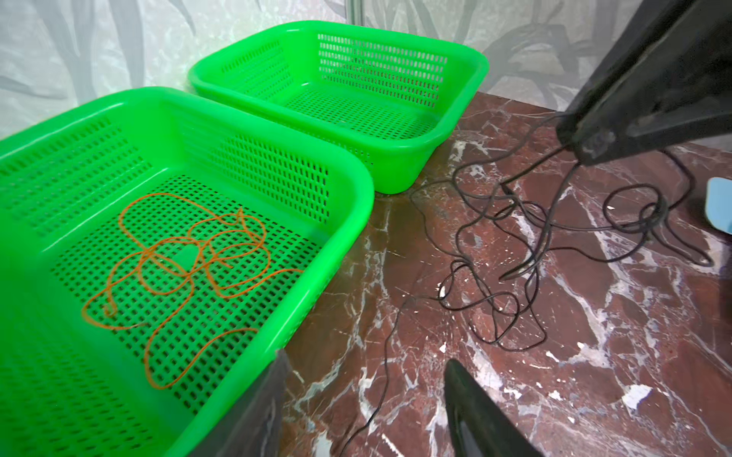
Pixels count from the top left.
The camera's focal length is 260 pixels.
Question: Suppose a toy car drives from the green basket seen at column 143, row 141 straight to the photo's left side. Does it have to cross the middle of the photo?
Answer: No

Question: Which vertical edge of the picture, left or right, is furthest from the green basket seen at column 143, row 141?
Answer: Right

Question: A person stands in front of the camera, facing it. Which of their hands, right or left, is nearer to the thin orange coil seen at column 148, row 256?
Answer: Right

